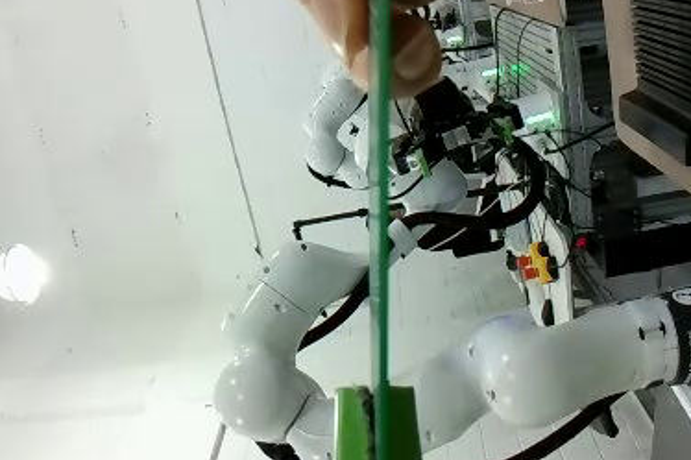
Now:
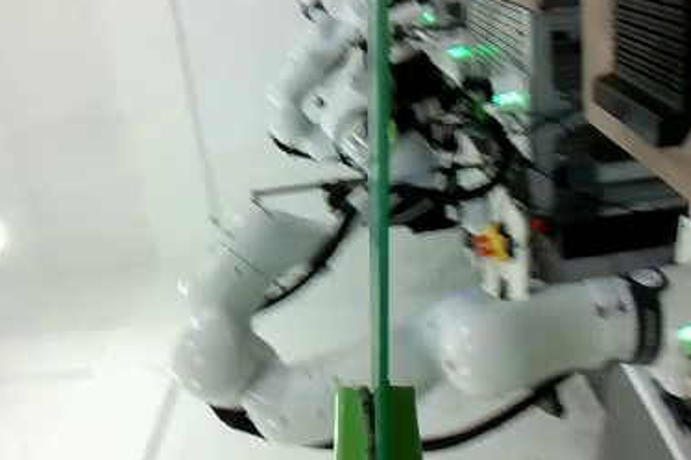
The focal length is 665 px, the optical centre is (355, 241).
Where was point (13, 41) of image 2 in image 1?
[48, 82]
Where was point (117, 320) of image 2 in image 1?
[164, 354]
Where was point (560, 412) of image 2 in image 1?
[616, 432]
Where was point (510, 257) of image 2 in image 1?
[554, 278]
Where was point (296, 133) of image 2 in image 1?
[332, 162]
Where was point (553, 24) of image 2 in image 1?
[580, 40]
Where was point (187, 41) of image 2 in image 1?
[221, 74]
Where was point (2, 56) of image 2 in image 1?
[38, 97]
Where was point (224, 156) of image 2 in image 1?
[264, 187]
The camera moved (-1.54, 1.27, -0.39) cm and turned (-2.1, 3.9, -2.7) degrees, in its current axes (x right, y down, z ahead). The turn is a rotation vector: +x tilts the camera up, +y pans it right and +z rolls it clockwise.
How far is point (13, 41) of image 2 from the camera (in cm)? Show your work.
Match in image 1: (48, 82)
Lens distortion: too large to triangulate
Depth ≈ 459.0 cm
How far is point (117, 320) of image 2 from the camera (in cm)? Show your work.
Match in image 1: (164, 354)
Lens distortion: too large to triangulate
Depth ≈ 485.6 cm
